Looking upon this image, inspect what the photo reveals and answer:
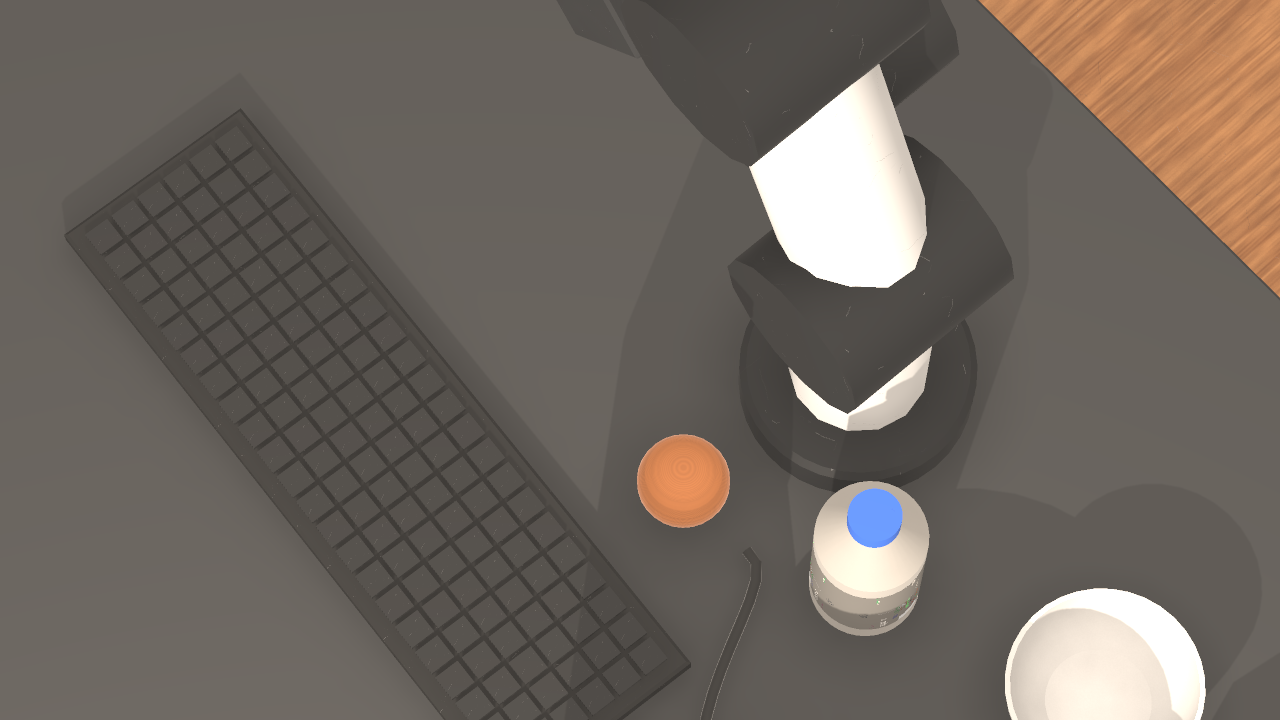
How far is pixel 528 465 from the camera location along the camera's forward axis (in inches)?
93.09

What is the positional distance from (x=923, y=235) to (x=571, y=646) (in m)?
0.342

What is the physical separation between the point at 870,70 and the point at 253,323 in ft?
1.636

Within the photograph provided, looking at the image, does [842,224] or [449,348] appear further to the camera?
[449,348]

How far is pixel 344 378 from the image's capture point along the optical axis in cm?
237.8

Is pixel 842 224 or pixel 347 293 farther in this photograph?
pixel 347 293

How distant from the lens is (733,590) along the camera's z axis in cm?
235.3

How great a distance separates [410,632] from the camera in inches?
91.73

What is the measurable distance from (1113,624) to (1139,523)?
0.069 meters

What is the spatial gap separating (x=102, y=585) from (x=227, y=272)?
7.82 inches

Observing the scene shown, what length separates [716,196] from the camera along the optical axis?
2.430 meters

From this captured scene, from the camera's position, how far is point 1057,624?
2.322 metres

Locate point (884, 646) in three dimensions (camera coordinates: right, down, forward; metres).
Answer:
(0.140, 0.165, 2.342)

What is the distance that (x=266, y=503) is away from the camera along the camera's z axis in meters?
2.373

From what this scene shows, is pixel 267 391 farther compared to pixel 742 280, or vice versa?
pixel 267 391

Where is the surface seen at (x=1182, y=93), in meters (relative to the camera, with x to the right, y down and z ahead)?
(0.424, -0.208, 3.186)

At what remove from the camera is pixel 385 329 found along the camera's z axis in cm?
238.7
